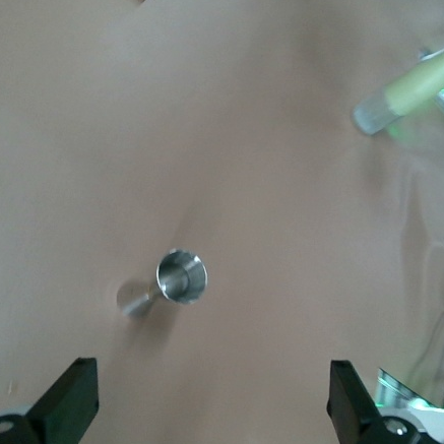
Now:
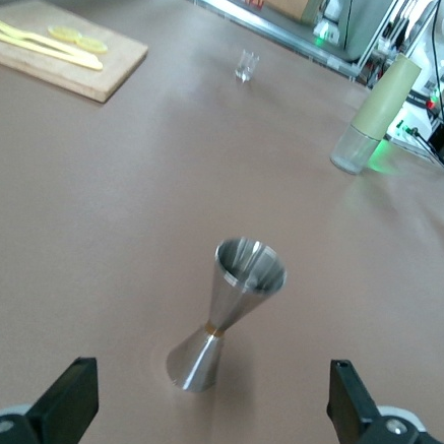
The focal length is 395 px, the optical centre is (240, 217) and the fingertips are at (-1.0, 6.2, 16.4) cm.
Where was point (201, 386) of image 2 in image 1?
[135, 316]
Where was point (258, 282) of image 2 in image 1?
[181, 291]
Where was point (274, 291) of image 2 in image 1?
[191, 300]
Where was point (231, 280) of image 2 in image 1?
[161, 286]
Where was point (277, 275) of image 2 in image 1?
[199, 286]
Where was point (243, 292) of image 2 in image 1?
[168, 296]
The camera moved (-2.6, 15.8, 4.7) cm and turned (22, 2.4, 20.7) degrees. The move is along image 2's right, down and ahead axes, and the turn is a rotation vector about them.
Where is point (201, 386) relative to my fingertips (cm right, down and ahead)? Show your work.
In image 1: (135, 316)
Lens distortion: small
Corrected for the turn = (135, 316) rotated by (-22, -2.4, -20.7) degrees = (175, 549)
Parallax in y = 549 − 386 = 163 px
Pixels from centre = 549 − 217 = 332 px
Depth = (focal length × move down − pixels from centre × move ahead) / parallax = (395 × 15.8 − 332 × 4.7) / 163 = (6241 − 1560.4) / 163 = 4680.6 / 163 = 28.7 cm
Right of the camera = (x − centre x) × depth / focal length = (201 − 240) × 28.7 / 395 = -2.8 cm
Down from the camera = (y − centre y) × depth / focal length = (386 − 217) × 28.7 / 395 = 12.3 cm
From the fingertips = (right, down, depth) − fingertips = (-2.8, 12.3, 28.7) − (-1.0, 6.2, 16.4) = (-1.8, 6.1, 12.3) cm
Between the fingers? no
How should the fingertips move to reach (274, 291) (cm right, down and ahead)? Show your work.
In image 1: (191, 300)
Lens distortion: small
Corrected for the turn = (191, 300) rotated by (-22, -2.4, -20.7) degrees = (233, 498)
Parallax in y = 498 − 291 = 207 px
Pixels from centre = 498 − 217 = 281 px
Depth = (focal length × move down − pixels from centre × move ahead) / parallax = (395 × 15.8 − 281 × 4.7) / 207 = (6241 − 1320.7) / 207 = 4920.3 / 207 = 23.8 cm
Right of the camera = (x − centre x) × depth / focal length = (274 − 240) × 23.8 / 395 = 2.0 cm
Down from the camera = (y − centre y) × depth / focal length = (291 − 217) × 23.8 / 395 = 4.5 cm
From the fingertips = (right, down, depth) − fingertips = (2.0, 4.5, 23.8) − (-1.0, 6.2, 16.4) = (3.0, -1.7, 7.4) cm
Between the fingers? no
